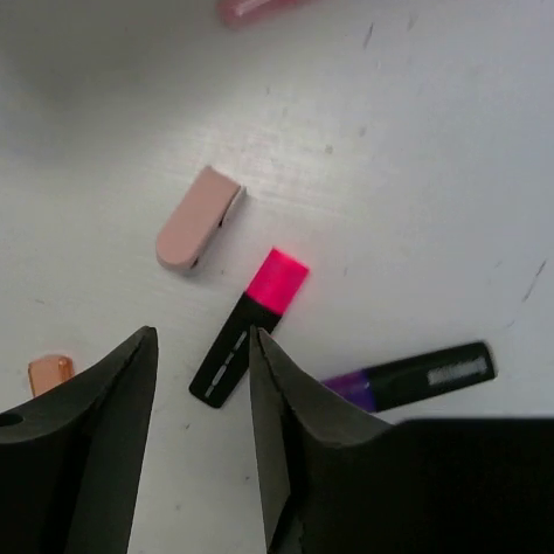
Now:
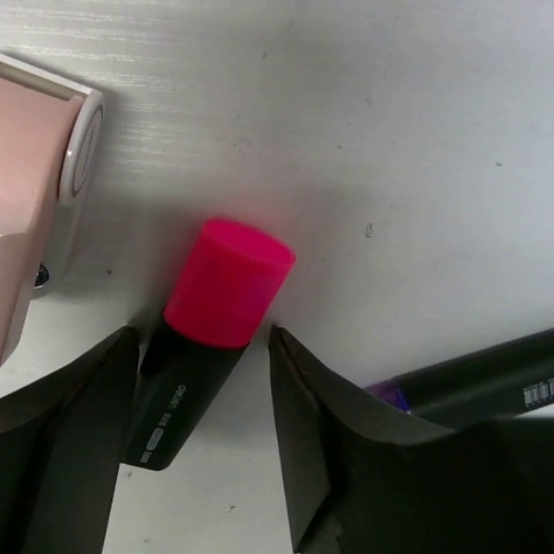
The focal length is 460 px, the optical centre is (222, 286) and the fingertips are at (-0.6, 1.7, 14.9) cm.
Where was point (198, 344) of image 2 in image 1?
[259, 304]
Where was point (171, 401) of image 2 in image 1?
[235, 343]
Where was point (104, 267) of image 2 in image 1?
[221, 269]
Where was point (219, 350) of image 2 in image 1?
[268, 310]
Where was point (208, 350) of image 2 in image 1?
[263, 309]
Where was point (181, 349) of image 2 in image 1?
[250, 307]
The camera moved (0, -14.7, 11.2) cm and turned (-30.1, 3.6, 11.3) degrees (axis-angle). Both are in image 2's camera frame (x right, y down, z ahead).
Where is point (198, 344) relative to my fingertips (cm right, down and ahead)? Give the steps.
Same point in image 1: (259, 304)
Lens distortion: small
Corrected for the turn = (259, 304) rotated by (30.1, -3.6, -11.3) degrees = (209, 39)
Shift in y = 39 − 344 = -305 px
Pixels from centre = 39 − 286 = -247 px
Depth = (focal length × move down − pixels from centre × move ahead) / shift = (460 × (-14.7) − (-247) × 11.2) / (-305) = (-6762 − (-2766.4)) / (-305) = -3995.6 / (-305) = 13.1 cm
Right of the camera = (x − centre x) × depth / focal length = (198 − 222) × 13.1 / 460 = -0.7 cm
Down from the camera = (y − centre y) × depth / focal length = (344 − 286) × 13.1 / 460 = 1.7 cm
Offset = (right, down, depth) − fingertips = (-0.7, 1.7, 13.1) − (-0.6, 1.7, 14.9) = (-0.1, 0.0, -1.8) cm
Between the fingers? maybe
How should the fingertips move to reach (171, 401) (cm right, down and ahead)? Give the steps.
Same point in image 1: (235, 343)
Lens distortion: small
Corrected for the turn = (235, 343) rotated by (30.1, -3.6, -11.3) degrees = (192, 91)
Shift in y = 91 − 401 = -310 px
Pixels from centre = 91 − 286 = -195 px
Depth = (focal length × move down − pixels from centre × move ahead) / shift = (460 × (-14.7) − (-195) × 11.2) / (-310) = (-6762 − (-2184)) / (-310) = -4578 / (-310) = 14.8 cm
Right of the camera = (x − centre x) × depth / focal length = (171 − 222) × 14.8 / 460 = -1.6 cm
Down from the camera = (y − centre y) × depth / focal length = (401 − 286) × 14.8 / 460 = 3.7 cm
Offset = (right, down, depth) − fingertips = (-1.6, 3.7, 14.8) − (-0.6, 1.7, 14.9) = (-1.0, 2.0, -0.1) cm
Between the fingers? maybe
